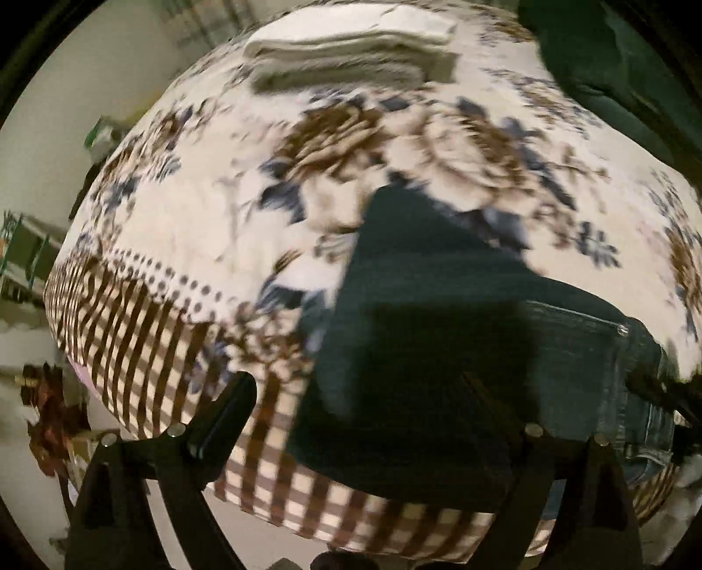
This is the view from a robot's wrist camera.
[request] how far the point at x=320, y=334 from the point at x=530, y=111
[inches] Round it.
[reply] roughly 17in
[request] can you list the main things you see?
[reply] dark jeans, floral bedspread, stacked folded towels or cloths, dark green fabric, black gripper arms
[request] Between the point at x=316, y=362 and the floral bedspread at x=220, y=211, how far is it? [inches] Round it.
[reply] roughly 8in
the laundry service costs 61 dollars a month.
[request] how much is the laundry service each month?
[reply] 61 dollars
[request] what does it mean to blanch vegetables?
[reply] boil them briefly, then cool in ice water
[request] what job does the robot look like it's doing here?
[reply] it looks like it's folding a pair of jeans on a bed.
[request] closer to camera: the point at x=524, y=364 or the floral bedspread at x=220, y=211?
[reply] the point at x=524, y=364
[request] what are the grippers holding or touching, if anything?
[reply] the right one seems to be touching the jeans
